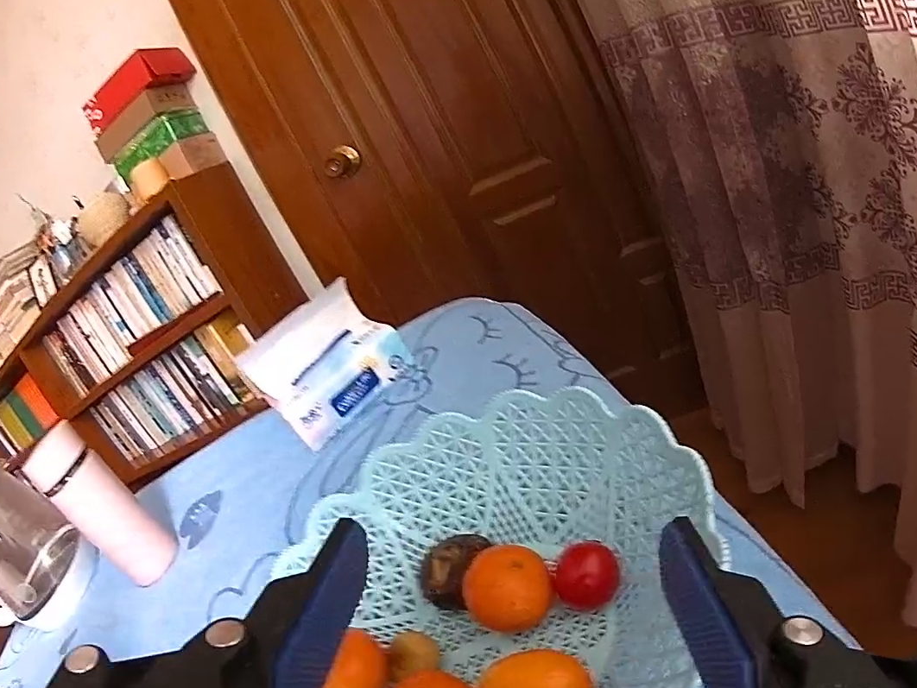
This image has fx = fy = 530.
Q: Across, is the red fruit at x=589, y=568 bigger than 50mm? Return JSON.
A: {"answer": false}
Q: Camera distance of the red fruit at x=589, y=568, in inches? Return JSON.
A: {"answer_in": 8.2}
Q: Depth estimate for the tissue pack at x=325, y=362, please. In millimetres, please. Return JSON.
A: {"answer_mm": 445}
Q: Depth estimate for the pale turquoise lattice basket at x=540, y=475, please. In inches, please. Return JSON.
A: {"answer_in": 10.6}
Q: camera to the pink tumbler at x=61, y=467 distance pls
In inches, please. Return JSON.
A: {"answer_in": 12.7}
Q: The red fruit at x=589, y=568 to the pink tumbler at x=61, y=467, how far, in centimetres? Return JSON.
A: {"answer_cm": 42.0}
